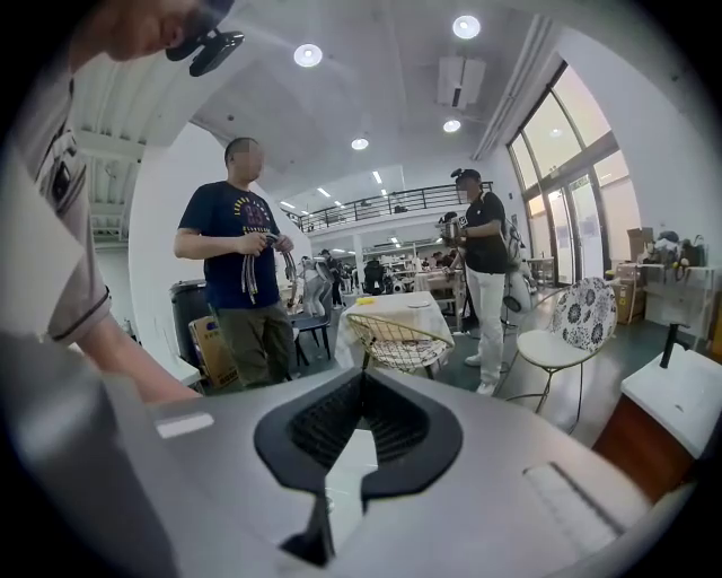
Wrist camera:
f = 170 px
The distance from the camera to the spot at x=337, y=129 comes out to 429cm.
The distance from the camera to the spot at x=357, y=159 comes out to 544cm.
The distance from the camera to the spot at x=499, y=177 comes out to 410cm.
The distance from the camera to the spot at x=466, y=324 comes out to 220cm.
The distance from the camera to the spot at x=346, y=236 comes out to 621cm.
